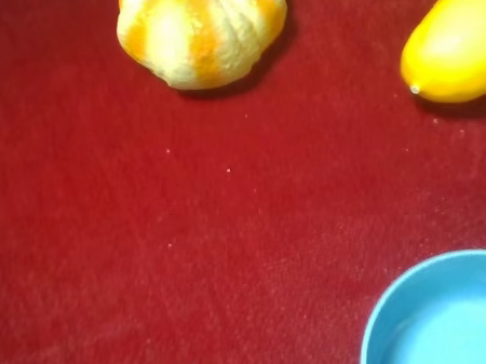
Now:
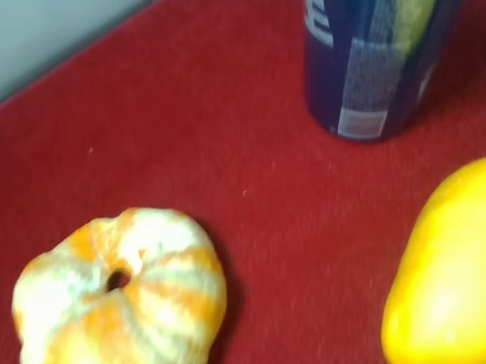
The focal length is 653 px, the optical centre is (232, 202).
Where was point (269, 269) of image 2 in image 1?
[322, 18]
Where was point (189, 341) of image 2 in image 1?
[251, 25]
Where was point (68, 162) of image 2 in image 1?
out of view
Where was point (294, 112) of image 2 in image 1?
out of view
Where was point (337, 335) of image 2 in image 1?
[364, 71]
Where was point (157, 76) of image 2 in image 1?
out of view
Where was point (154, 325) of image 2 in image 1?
[229, 0]
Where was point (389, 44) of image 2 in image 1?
out of view
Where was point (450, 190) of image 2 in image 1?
out of view
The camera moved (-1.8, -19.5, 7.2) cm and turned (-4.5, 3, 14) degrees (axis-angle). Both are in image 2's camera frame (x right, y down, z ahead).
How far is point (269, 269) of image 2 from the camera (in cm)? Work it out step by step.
In image 1: (322, 18)
Lens distortion: small
Without the rotation = (322, 18) rotated by (4.5, -3, -14) degrees = (235, -50)
Shift in y = -50 - 269 = -319 px
Pixels from centre = -50 - 202 = -252 px
Depth = (focal length * move down - pixels from centre * move ahead) / shift = (653 * (-19.5) - (-252) * 7.2) / (-319) = (-12733.5 - (-1814.4)) / (-319) = -10919.1 / (-319) = 34.2 cm
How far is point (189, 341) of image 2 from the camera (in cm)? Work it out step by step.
In image 1: (251, 25)
Lens distortion: small
Without the rotation = (251, 25) rotated by (4.5, -3, -14) degrees = (166, -26)
Shift in y = -26 - 341 = -367 px
Pixels from centre = -26 - 202 = -228 px
Depth = (focal length * move down - pixels from centre * move ahead) / shift = (653 * (-19.5) - (-228) * 7.2) / (-367) = (-12733.5 - (-1641.6)) / (-367) = -11091.9 / (-367) = 30.2 cm
